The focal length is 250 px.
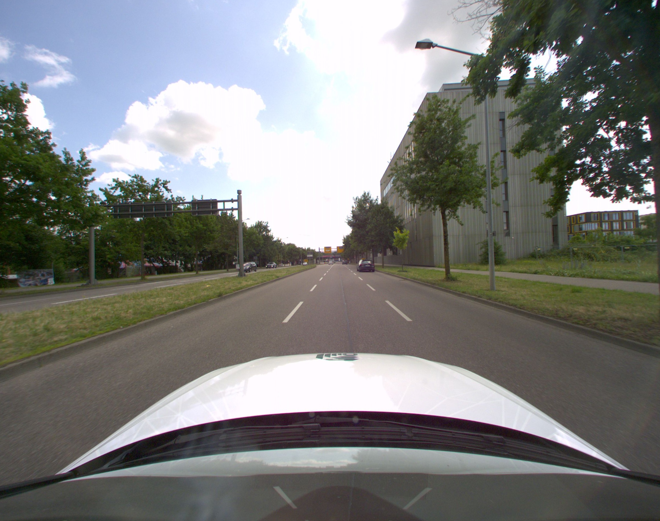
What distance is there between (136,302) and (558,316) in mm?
12061

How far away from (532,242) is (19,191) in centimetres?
4892

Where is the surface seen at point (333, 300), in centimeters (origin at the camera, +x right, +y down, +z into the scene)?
(14, 143, 922)

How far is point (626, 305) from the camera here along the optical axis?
6.53 metres

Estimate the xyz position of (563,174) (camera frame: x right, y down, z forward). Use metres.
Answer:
(6.90, -2.51, 7.35)

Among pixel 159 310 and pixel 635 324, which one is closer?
pixel 635 324

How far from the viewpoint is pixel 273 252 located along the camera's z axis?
76.9m

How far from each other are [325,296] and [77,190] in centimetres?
1891

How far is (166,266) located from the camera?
4625 cm

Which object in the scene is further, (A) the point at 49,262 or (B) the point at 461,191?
(A) the point at 49,262

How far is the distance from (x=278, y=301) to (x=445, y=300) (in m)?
5.84

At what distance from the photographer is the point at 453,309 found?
23.7 feet

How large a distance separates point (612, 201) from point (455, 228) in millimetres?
28266

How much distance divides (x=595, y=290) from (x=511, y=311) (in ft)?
16.4

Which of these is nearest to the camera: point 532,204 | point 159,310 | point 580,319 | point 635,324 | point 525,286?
point 635,324

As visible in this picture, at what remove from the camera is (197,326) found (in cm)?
594

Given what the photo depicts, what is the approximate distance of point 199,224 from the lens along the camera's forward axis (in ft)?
110

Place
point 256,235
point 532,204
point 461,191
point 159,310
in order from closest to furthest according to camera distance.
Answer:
point 159,310
point 461,191
point 532,204
point 256,235

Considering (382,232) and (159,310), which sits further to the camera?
(382,232)

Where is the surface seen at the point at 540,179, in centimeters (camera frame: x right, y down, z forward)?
(731, -278, 868)

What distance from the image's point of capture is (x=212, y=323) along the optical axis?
19.9ft

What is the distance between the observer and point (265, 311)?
7.43 metres

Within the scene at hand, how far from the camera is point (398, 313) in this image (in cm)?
686
